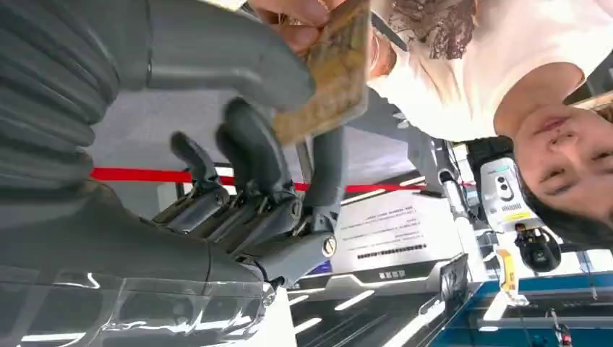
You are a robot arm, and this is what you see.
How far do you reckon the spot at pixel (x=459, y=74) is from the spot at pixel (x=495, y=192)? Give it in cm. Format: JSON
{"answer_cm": 128.8}

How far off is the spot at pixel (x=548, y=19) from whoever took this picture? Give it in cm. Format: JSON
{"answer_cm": 55.6}

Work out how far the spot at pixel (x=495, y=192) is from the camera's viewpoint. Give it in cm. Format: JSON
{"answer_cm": 168.6}

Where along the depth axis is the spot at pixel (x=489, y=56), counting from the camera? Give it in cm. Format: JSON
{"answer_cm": 61.0}

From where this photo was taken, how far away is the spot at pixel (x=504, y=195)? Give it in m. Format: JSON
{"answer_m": 1.656}

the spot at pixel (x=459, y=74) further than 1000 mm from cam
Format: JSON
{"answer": false}

